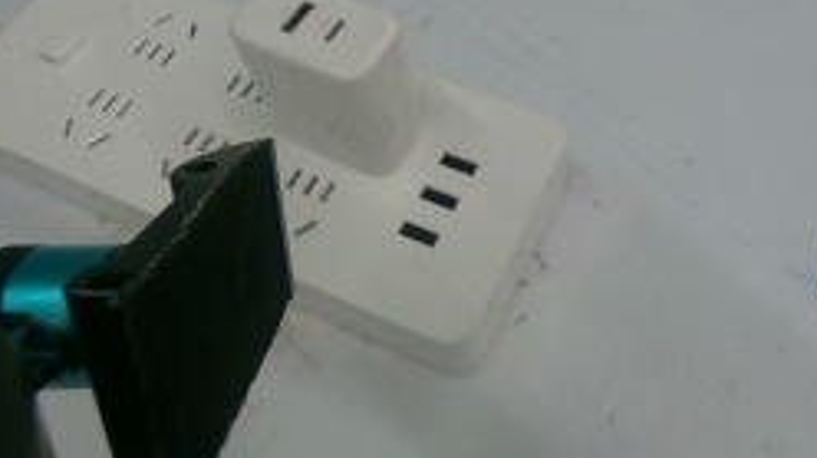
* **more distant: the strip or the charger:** The strip.
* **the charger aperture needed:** 0.06 m.
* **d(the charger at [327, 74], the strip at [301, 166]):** 0.05 m.
